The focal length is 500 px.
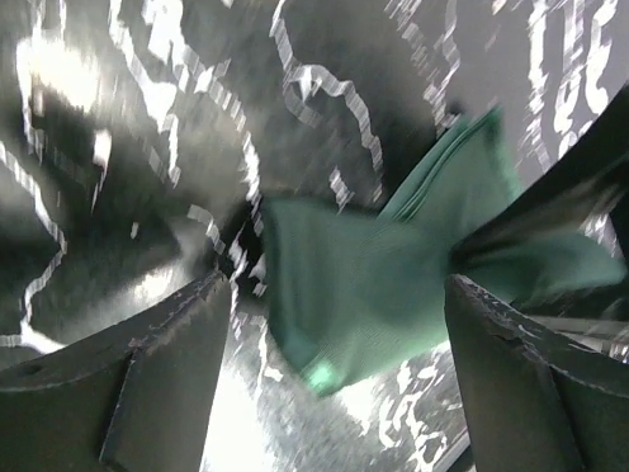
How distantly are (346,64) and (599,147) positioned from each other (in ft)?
0.313

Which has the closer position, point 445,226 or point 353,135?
point 353,135

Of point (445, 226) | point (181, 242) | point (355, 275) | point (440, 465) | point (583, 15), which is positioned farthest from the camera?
point (440, 465)

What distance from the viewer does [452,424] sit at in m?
0.313

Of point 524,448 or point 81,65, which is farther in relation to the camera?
point 81,65

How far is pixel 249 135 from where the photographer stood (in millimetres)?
163

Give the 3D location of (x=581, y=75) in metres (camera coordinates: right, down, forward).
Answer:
(0.164, -0.099, 0.289)

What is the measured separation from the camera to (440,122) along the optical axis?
22.0cm

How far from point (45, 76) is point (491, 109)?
0.196 m

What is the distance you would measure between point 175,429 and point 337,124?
0.121 meters

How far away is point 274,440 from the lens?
21.4cm

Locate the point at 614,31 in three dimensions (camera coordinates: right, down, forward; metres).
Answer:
(0.193, -0.132, 0.300)

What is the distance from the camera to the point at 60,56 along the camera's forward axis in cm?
12.4

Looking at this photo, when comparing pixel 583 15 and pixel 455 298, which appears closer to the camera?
pixel 455 298

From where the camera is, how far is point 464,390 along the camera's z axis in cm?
12.8

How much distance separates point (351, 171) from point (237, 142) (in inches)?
2.08

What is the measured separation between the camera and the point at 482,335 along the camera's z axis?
0.112 metres

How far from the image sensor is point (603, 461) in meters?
0.061

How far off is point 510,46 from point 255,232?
0.531ft

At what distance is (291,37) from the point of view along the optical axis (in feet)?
0.529

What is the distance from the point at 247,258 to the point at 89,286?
0.052 m

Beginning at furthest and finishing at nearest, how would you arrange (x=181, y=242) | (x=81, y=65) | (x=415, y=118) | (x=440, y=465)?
(x=440, y=465), (x=415, y=118), (x=181, y=242), (x=81, y=65)

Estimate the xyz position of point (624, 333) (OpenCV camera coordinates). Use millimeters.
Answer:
(106, 33, 162)
